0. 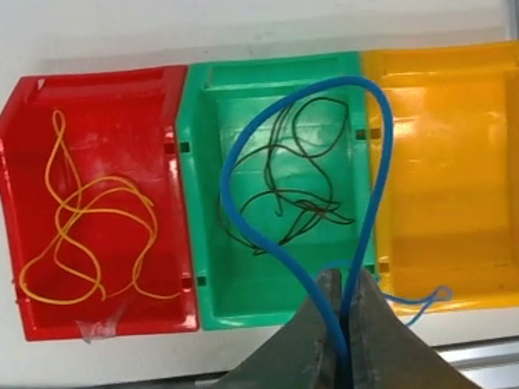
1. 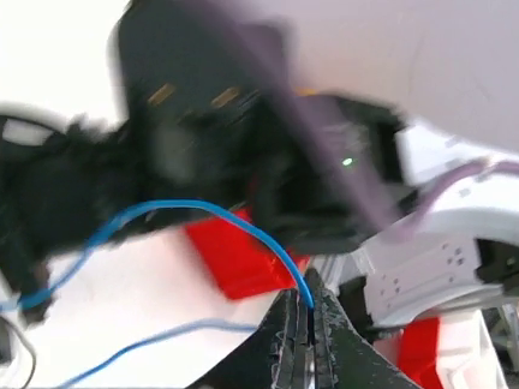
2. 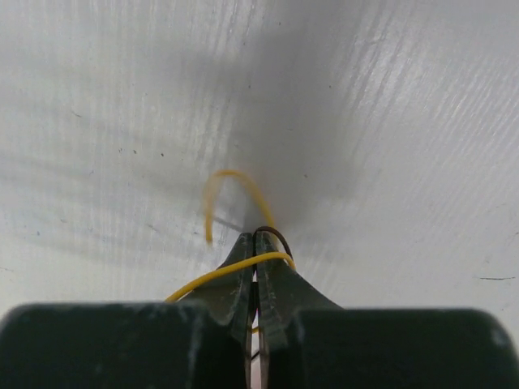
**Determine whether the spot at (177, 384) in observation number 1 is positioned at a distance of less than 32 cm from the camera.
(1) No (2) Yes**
1

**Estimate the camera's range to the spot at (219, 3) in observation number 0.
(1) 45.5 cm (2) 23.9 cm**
1

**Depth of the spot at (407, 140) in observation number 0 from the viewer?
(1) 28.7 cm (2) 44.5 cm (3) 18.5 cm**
2

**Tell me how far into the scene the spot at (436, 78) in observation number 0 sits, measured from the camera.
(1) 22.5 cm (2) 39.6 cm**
2

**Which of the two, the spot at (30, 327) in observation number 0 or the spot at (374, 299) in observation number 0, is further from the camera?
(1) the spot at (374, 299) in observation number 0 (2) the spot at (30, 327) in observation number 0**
2

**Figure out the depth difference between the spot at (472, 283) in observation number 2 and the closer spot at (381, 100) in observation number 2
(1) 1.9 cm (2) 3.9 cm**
2

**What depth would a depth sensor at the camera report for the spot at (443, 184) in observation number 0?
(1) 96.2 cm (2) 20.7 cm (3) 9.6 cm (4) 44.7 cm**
4

